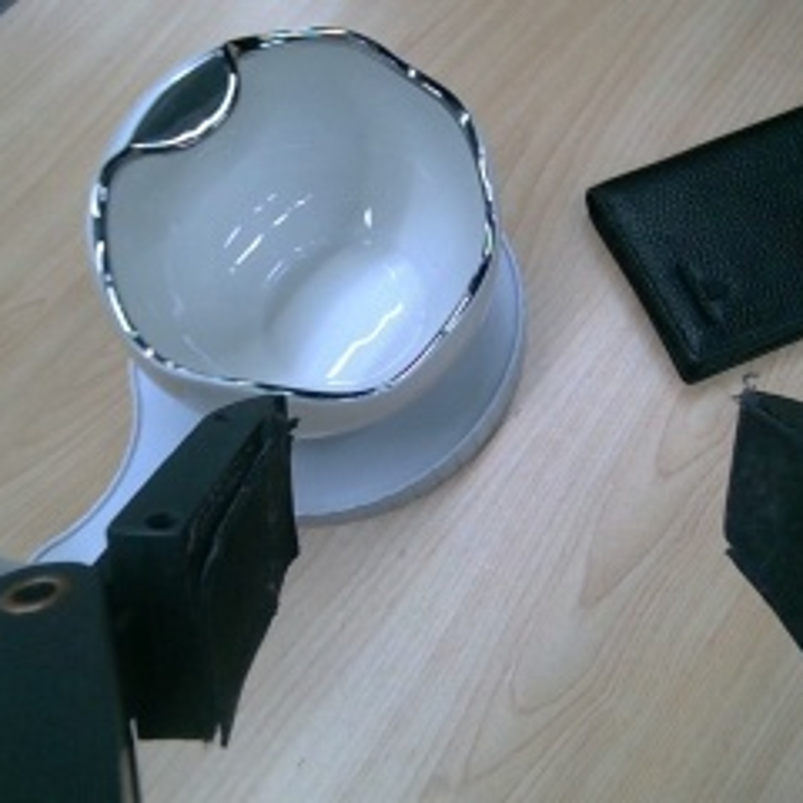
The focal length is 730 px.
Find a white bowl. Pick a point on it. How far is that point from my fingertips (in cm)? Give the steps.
Where the fingertips would meet: pixel (497, 449), depth ≈ 11.4 cm
White bowl: pixel (296, 235), depth ≈ 29.9 cm
Ahead = object depth − fingertip depth = 29.9 − 11.4 = 18.5 cm
Right of the fingertips ≈ -6.7 cm
Down from the fingertips ≈ -7.6 cm
Straight-line distance = √(ahead² + right² + down²) = √(18.5² + (-6.7)² + (-7.6)²) = 21.1 cm
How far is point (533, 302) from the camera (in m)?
0.305
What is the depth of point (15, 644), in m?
0.062
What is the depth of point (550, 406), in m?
0.287
